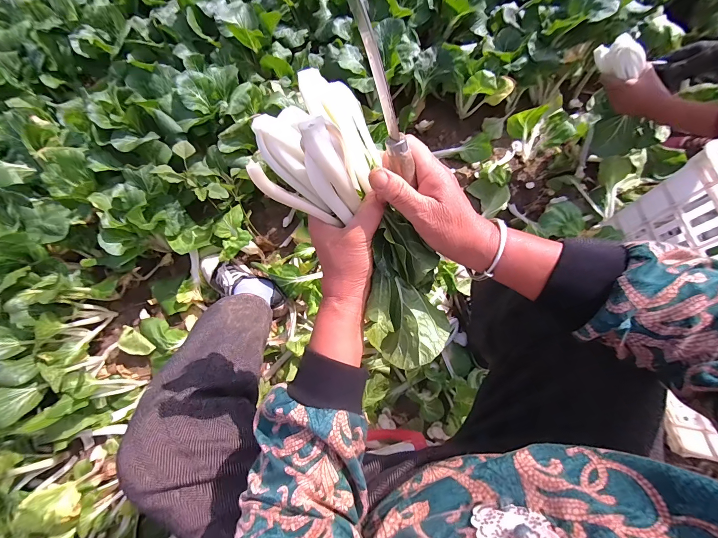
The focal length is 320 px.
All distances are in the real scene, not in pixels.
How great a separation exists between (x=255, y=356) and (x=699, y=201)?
79.9cm

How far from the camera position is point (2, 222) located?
738 mm

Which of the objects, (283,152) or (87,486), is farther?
(87,486)

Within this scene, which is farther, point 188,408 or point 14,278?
point 14,278

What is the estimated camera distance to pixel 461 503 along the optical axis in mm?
254

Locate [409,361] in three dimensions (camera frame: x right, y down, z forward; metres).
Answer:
(0.048, 0.088, 0.301)

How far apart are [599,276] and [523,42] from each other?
0.798 metres

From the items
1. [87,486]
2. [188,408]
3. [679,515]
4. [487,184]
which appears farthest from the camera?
[487,184]

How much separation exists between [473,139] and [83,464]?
1.205 meters

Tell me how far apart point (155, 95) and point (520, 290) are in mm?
936

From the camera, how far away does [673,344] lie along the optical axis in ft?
0.772

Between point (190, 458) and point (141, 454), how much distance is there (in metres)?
0.057

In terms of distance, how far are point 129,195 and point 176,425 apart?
52.5 centimetres

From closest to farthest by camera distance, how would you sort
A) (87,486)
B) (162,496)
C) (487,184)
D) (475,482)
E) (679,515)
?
(679,515)
(475,482)
(162,496)
(87,486)
(487,184)

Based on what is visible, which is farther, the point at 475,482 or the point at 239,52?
the point at 239,52

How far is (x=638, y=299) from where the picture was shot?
0.754 feet

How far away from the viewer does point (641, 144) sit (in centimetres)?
71.0

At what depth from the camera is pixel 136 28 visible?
0.817 metres

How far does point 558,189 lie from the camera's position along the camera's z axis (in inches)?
32.88

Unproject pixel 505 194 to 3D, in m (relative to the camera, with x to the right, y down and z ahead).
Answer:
(0.372, -0.189, 0.807)

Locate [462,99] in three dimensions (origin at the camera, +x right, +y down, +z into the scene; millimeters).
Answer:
(281, -459, 861)

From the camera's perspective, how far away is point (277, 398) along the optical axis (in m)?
0.294

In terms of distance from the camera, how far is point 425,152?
275mm
